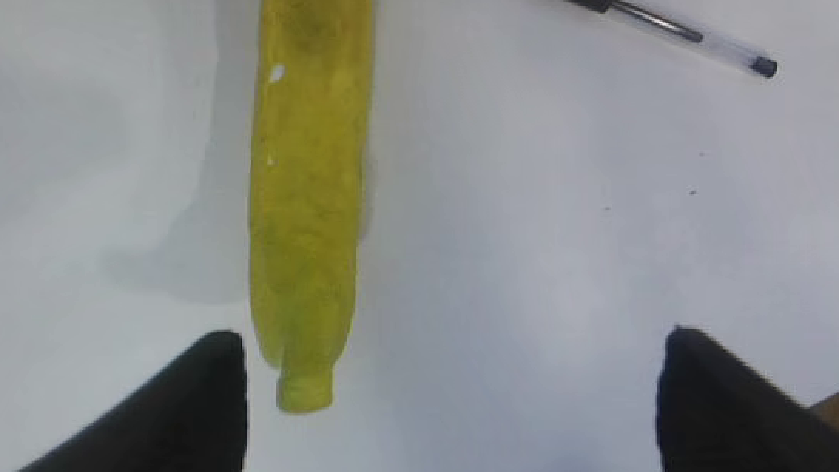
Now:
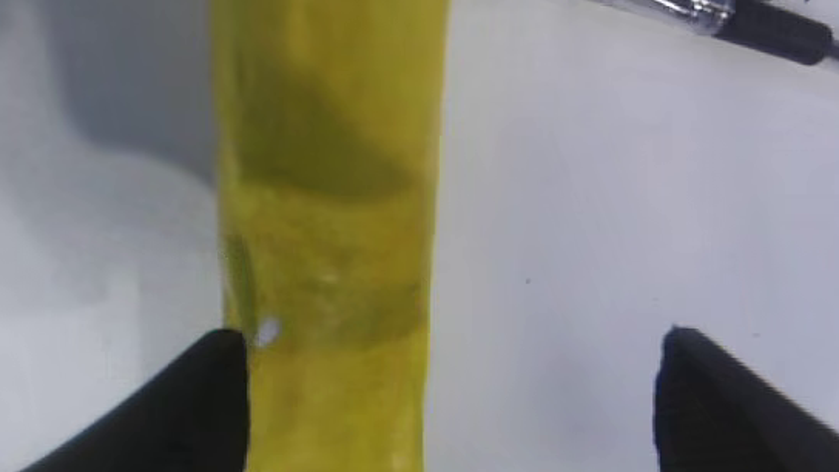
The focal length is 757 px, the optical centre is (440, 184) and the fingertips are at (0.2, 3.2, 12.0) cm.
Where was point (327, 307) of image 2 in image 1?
[309, 59]
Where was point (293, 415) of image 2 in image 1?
[287, 122]
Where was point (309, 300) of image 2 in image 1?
[300, 54]
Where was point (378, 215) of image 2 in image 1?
out of view
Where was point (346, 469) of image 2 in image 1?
[313, 158]
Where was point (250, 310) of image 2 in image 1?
[268, 58]
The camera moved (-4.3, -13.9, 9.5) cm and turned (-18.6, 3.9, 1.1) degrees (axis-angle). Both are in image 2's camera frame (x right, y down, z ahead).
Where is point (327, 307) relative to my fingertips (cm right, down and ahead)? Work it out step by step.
In image 1: (309, 59)
Lens distortion: small
With the camera's turn undone = (309, 59) rotated by (18.6, -3.9, -1.1) degrees = (231, -219)
Shift in y = -219 - 307 = -526 px
Pixels from centre = -219 - 184 = -403 px
Depth = (focal length * move down - pixels from centre * move ahead) / shift = (757 * (-13.9) - (-403) * 9.5) / (-526) = (-10522.3 - (-3828.5)) / (-526) = -6693.8 / (-526) = 12.7 cm
Right of the camera = (x - centre x) * depth / focal length = (327 - 440) * 12.7 / 757 = -1.9 cm
Down from the camera = (y - centre y) * depth / focal length = (307 - 184) * 12.7 / 757 = 2.1 cm
Offset = (right, down, depth) - fingertips = (-1.9, 2.1, 12.7) - (0.2, 3.2, 12.0) = (-2.1, -1.1, 0.7) cm
Between the fingers? maybe
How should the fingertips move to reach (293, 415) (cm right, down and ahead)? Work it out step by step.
In image 1: (287, 122)
Lens distortion: small
With the camera's turn undone = (287, 122) rotated by (18.6, -3.9, -1.1) degrees = (213, -141)
Shift in y = -141 - 415 = -556 px
Pixels from centre = -141 - 184 = -325 px
Depth = (focal length * move down - pixels from centre * move ahead) / shift = (757 * (-13.9) - (-325) * 9.5) / (-556) = (-10522.3 - (-3087.5)) / (-556) = -7434.8 / (-556) = 13.4 cm
Right of the camera = (x - centre x) * depth / focal length = (293 - 440) * 13.4 / 757 = -2.6 cm
Down from the camera = (y - centre y) * depth / focal length = (415 - 184) * 13.4 / 757 = 4.1 cm
Offset = (right, down, depth) - fingertips = (-2.6, 4.1, 13.4) - (0.2, 3.2, 12.0) = (-2.8, 0.9, 1.4) cm
Between the fingers? maybe
